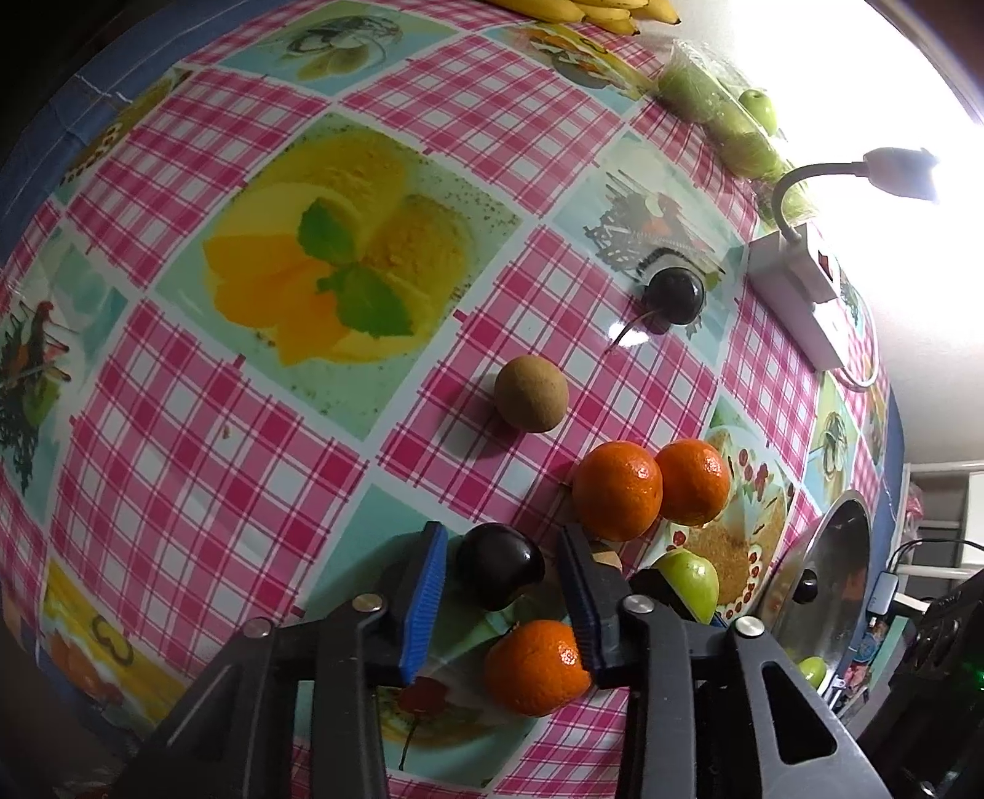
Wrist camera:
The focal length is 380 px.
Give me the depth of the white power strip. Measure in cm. 16.8
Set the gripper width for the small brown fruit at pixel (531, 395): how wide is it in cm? 2.4
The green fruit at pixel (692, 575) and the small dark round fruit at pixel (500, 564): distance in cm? 7.8
